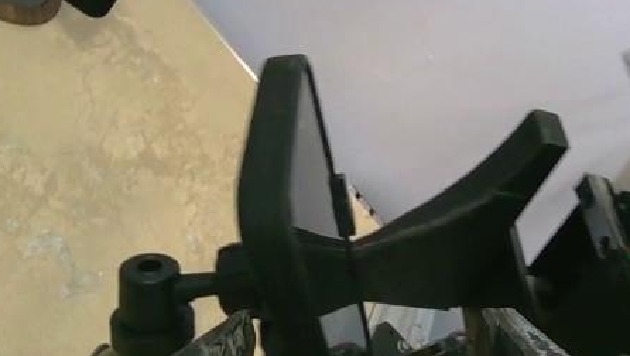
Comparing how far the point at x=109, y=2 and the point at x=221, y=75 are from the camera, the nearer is the point at x=109, y=2.
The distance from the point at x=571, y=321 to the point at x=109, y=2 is 0.454 metres.
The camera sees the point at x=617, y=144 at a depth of 0.680 metres.
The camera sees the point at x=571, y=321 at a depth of 0.182 metres.
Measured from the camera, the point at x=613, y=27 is 0.622 metres away.
